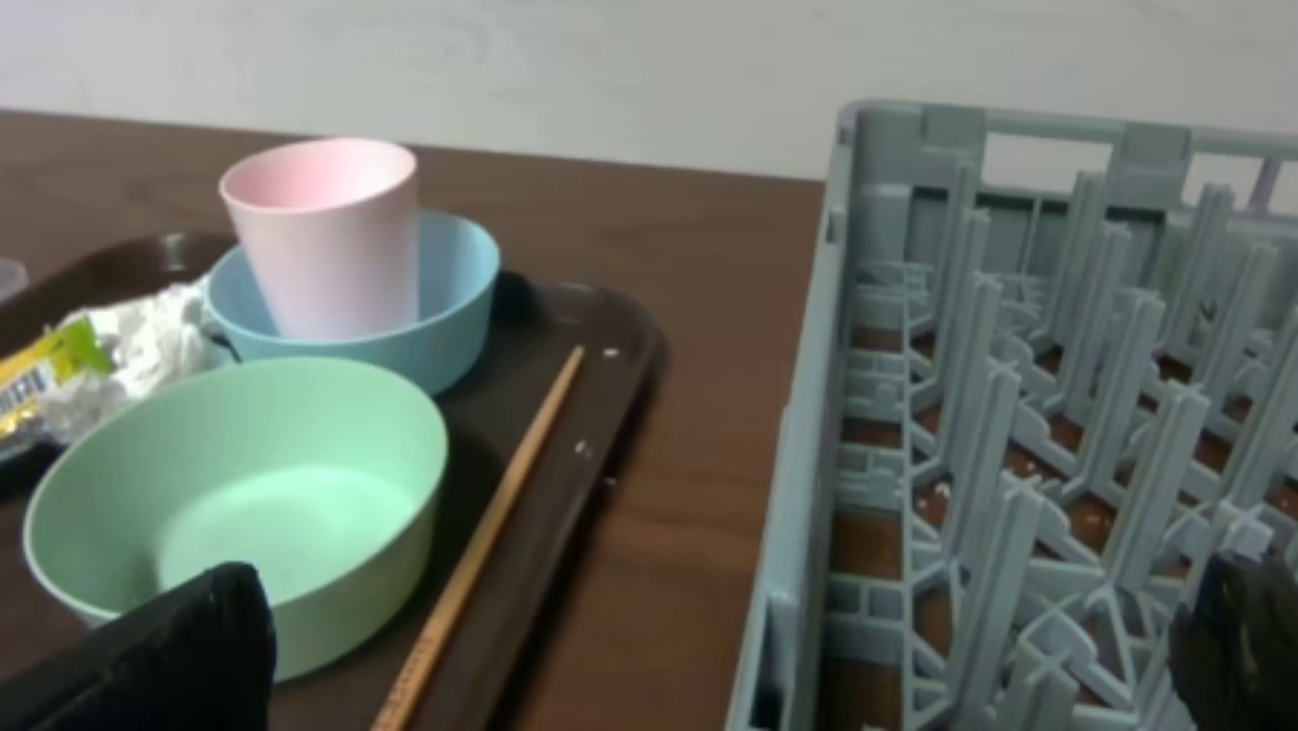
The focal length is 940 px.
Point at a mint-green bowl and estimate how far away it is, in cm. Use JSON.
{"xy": [269, 467], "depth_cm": 33.7}
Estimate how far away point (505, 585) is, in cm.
30.7
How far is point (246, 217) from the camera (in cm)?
35.3
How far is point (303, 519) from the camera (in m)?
0.33
